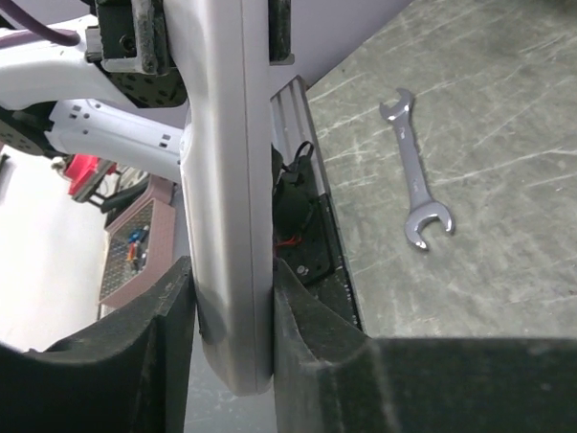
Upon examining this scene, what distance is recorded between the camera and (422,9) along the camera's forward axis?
23.16 inches

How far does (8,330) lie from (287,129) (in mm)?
2356

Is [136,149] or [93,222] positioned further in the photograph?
[93,222]

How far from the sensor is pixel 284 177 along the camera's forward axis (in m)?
0.609

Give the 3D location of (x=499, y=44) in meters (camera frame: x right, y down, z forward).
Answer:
(0.230, -0.188, 0.472)

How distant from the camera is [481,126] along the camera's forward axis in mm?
442

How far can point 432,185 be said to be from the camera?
17.79 inches

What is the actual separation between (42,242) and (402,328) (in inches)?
107.19

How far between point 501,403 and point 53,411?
0.141ft

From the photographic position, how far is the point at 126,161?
452 mm

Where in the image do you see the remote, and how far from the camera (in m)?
[225, 176], 0.098 m

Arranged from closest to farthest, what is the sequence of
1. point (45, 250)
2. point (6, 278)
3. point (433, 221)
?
1. point (433, 221)
2. point (6, 278)
3. point (45, 250)

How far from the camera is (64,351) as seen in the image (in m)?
0.064

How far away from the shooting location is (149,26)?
0.282 feet

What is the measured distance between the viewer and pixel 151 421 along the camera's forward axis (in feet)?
0.233

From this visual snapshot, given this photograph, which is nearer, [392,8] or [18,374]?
[18,374]

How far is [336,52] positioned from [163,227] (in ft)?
1.445

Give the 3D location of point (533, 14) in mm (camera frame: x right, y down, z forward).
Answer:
(258, -214, 460)
